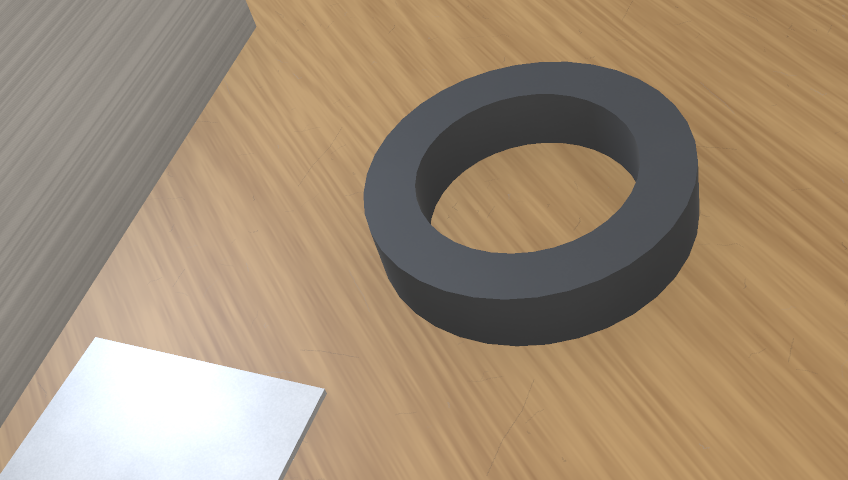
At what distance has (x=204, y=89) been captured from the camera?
443 millimetres

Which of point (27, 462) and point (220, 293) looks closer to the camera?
point (27, 462)

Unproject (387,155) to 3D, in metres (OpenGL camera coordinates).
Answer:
(-0.013, 0.030, -0.359)

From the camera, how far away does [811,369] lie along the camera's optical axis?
29.2 cm

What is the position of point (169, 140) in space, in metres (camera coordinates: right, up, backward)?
(-0.107, 0.042, -0.422)

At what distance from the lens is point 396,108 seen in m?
0.414

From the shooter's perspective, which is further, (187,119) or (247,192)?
(187,119)

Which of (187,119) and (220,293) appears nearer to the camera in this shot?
(220,293)

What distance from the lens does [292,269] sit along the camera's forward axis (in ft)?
1.199

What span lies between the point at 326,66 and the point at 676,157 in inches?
7.04

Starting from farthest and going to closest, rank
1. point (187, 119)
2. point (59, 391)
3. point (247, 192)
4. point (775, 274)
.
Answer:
point (187, 119), point (247, 192), point (59, 391), point (775, 274)

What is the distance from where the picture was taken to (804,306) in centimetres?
30.7

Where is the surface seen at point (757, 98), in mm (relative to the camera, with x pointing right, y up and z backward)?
(123, 52, -372)

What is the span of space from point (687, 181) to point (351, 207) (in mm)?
127

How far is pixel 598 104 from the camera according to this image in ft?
1.157

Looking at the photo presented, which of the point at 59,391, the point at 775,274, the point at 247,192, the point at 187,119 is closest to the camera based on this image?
the point at 775,274

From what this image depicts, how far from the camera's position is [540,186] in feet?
1.201

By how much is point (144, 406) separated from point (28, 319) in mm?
57

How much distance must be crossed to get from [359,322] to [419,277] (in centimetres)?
3.6

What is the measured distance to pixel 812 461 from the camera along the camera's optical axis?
27.3cm

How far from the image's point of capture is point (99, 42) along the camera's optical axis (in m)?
0.377

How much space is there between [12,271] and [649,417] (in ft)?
0.711

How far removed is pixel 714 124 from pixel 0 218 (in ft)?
0.828
